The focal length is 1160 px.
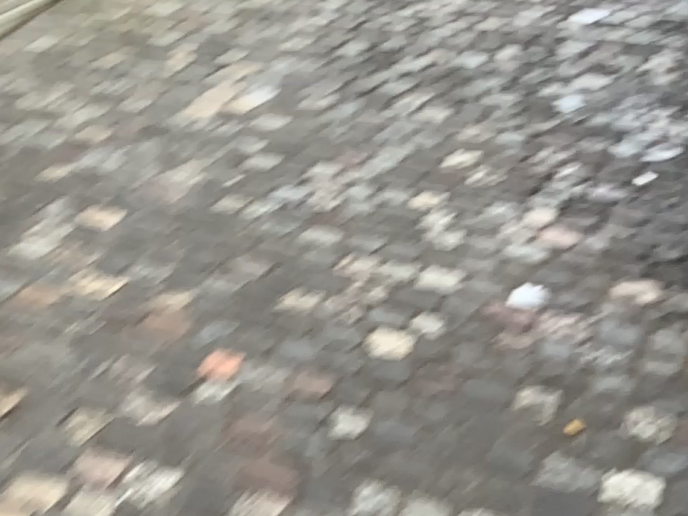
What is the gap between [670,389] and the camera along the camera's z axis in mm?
2382

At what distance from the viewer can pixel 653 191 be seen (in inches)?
125

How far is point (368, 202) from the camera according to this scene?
9.91ft

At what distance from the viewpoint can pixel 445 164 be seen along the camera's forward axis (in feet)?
10.6

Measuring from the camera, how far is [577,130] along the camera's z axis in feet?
11.5

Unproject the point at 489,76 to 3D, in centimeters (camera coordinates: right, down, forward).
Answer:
(46, -57, 385)

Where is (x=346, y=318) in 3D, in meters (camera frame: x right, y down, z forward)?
(0.01, 0.13, 2.54)

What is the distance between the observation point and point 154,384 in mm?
2279

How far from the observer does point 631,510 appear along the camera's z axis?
204cm

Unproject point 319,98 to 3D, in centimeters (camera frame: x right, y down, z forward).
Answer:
(-8, -49, 363)

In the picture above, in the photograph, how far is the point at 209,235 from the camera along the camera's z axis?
2820 mm

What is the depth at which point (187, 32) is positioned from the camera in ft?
13.8
